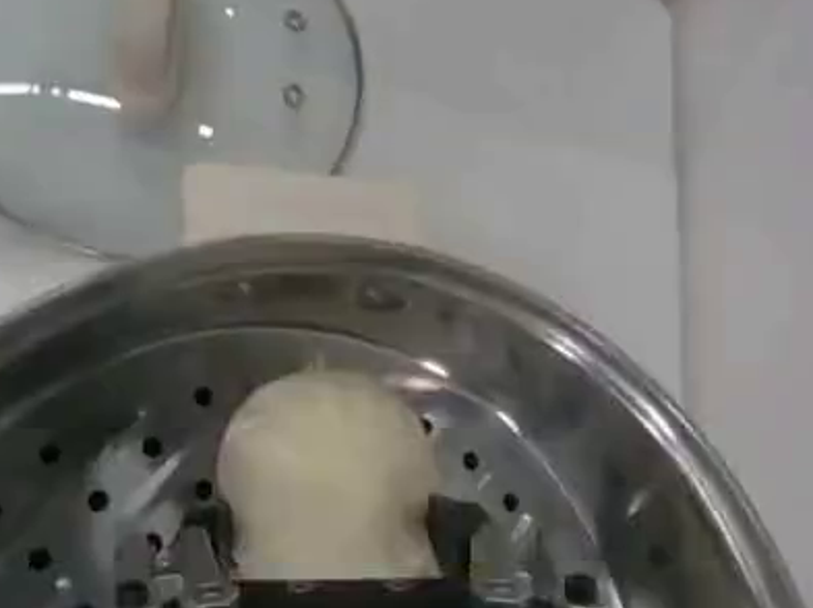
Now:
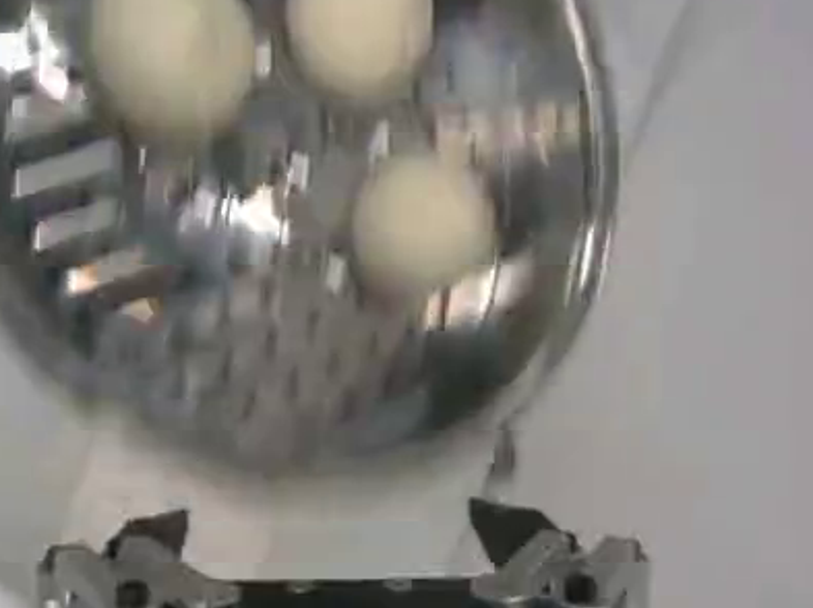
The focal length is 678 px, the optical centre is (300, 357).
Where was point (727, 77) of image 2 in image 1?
[767, 129]
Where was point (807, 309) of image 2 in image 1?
out of view
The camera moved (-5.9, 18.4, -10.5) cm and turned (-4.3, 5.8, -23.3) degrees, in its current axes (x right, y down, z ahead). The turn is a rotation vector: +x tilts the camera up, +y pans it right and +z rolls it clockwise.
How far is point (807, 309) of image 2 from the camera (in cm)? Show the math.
Match in image 1: out of view, so can't triangulate
Depth ≈ 42.7 cm
